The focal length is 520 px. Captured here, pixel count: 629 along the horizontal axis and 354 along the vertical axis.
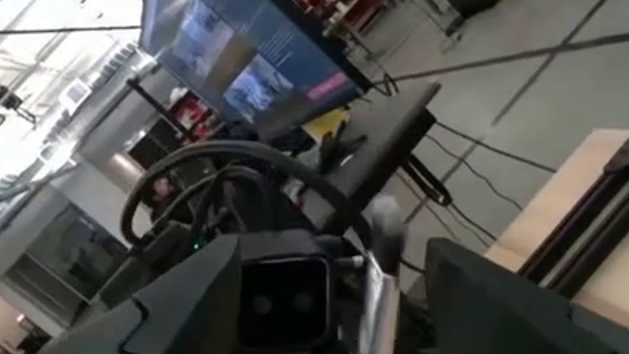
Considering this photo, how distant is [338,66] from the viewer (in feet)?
2.620

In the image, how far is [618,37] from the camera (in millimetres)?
2732

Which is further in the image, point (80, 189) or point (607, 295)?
point (80, 189)

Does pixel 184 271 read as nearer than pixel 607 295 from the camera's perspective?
Yes

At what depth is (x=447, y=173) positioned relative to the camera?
3.052 m

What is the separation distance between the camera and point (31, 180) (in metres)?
4.402

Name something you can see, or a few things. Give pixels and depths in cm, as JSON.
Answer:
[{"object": "silver ferrule", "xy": [373, 311], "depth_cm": 11.3}]

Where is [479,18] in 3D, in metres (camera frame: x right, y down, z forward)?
(1.486, -1.438, 4.761)

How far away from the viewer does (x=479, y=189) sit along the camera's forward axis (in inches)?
105.77

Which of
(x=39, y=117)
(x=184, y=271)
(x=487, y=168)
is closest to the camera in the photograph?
(x=184, y=271)

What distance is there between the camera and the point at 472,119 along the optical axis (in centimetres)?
335.6

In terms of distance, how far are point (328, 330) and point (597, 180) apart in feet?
1.862

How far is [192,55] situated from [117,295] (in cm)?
94.4

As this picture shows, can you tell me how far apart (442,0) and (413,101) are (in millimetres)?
4298

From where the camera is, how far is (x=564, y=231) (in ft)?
2.134

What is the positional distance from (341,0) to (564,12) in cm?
236.9

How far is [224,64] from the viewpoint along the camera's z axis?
3.518 feet

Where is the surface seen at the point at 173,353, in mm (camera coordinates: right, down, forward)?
(-17, 21, 62)
